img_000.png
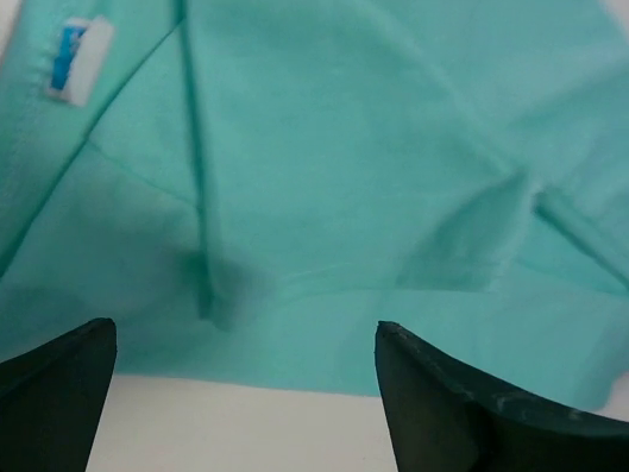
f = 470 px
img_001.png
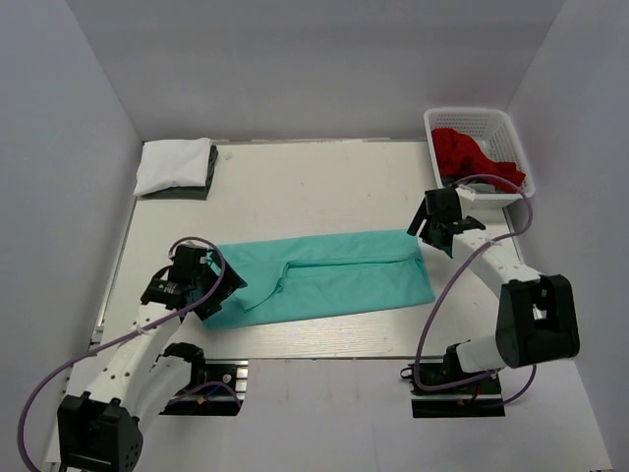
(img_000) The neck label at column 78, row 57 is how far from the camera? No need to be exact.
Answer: 6 inches
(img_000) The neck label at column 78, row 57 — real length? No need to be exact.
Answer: 1 inch
